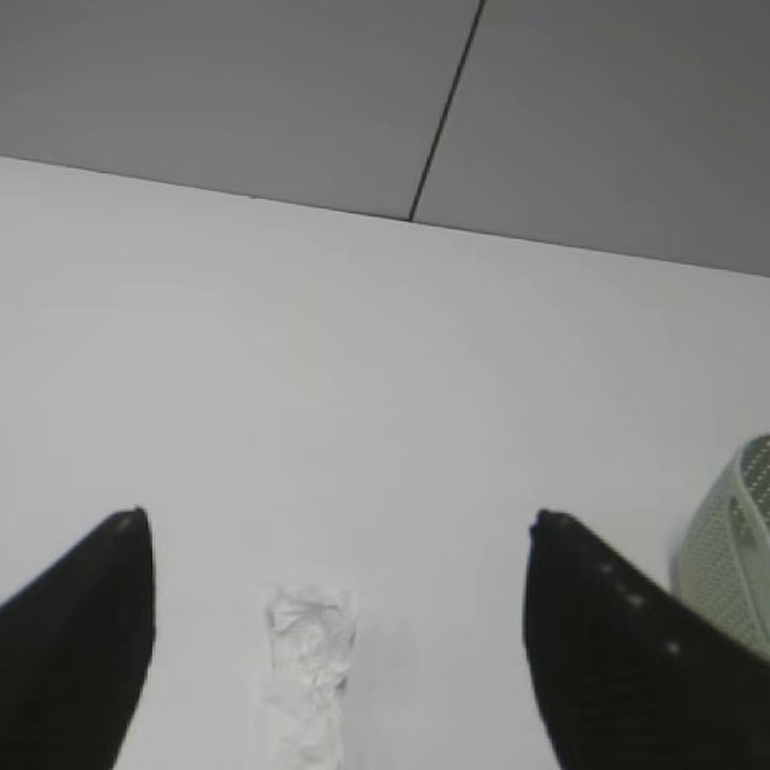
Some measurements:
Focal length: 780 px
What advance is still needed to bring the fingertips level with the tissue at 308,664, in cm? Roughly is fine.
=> 18
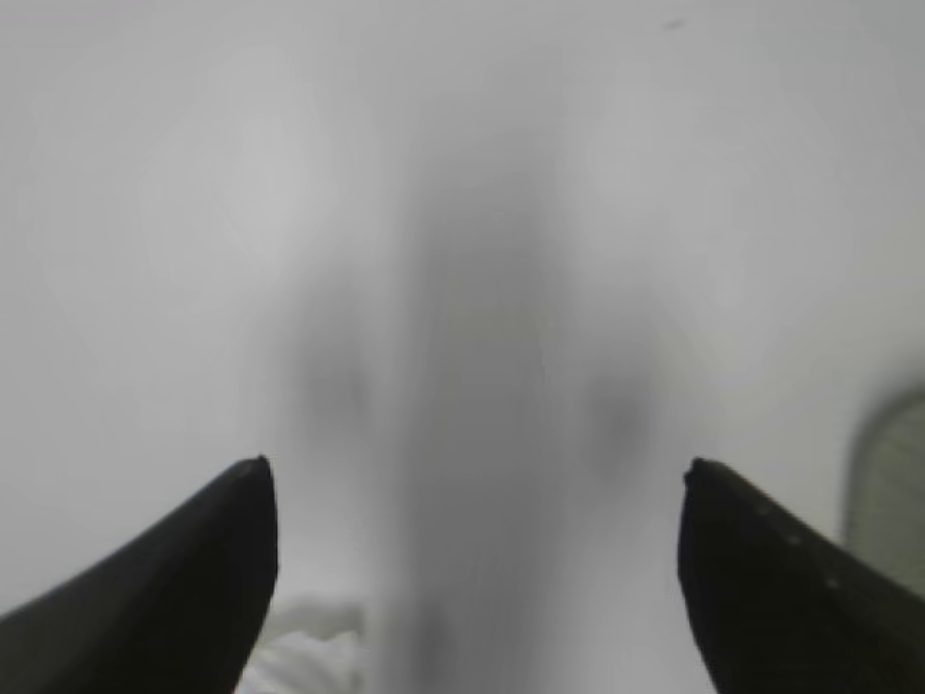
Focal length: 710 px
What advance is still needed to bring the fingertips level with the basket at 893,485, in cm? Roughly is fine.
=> 12
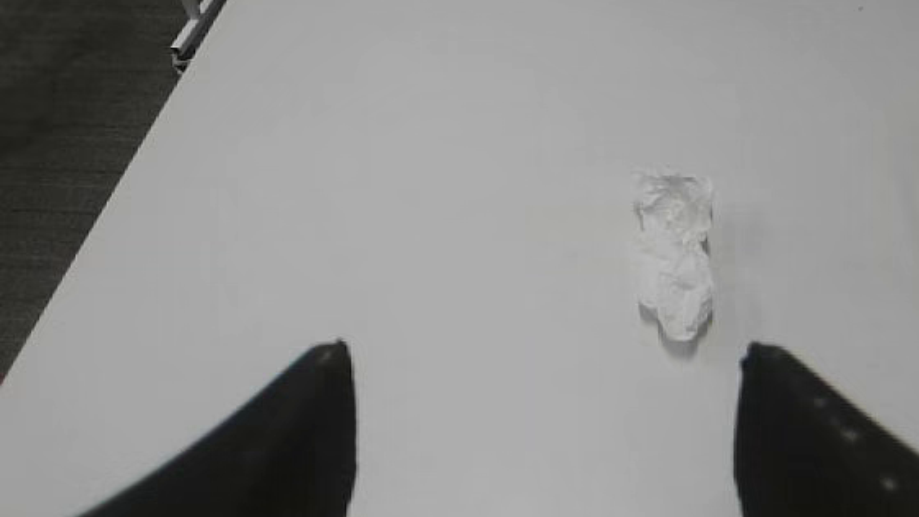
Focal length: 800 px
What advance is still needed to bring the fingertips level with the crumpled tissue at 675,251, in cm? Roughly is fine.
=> 27
